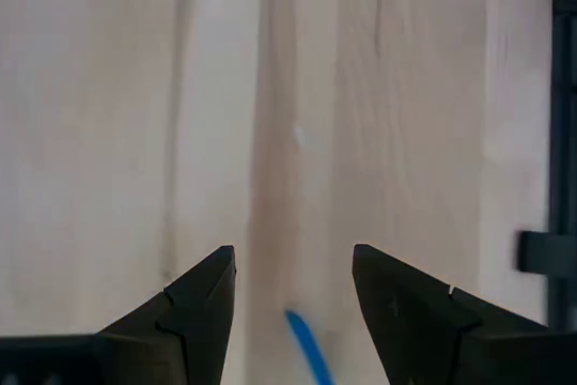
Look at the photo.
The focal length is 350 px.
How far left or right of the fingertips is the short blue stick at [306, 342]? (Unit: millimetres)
right 16 mm
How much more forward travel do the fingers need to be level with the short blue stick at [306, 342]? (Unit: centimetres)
about 6.1 cm
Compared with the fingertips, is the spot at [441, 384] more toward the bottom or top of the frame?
bottom
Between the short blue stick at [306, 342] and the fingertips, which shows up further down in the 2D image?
the short blue stick at [306, 342]
